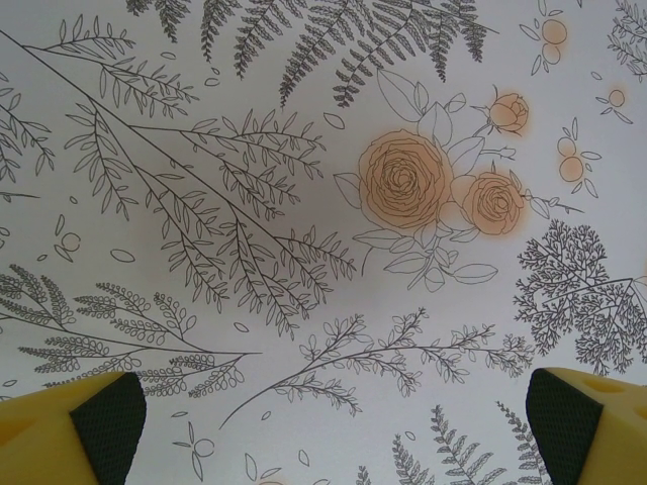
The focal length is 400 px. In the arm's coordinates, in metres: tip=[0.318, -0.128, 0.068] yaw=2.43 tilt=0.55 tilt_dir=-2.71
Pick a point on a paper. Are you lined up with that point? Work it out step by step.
Paper: at (329, 217)
Spot straight below the gripper: (297, 342)
Error right in the image ≈ 0.013 m
Error up in the image ≈ 0.047 m
Image right, in the arm's axes = (cos(yaw), sin(yaw)) = (cos(2.43), sin(2.43)) = (-0.757, 0.653)
Image up, in the arm's axes = (-sin(yaw), cos(yaw)) = (-0.653, -0.757)
Move = error right × image right + error up × image up = 0.013 × (-0.757, 0.653) + 0.047 × (-0.653, -0.757) = (-0.041, -0.027) m
Target = tip + move = (0.318, -0.128) + (-0.041, -0.027) = (0.277, -0.155) m
Distance to move = √((-0.041)² + (-0.027)²) = 0.049 m
Lined up (within 0.02 m)? 0.049 ≥ 0.02, so no
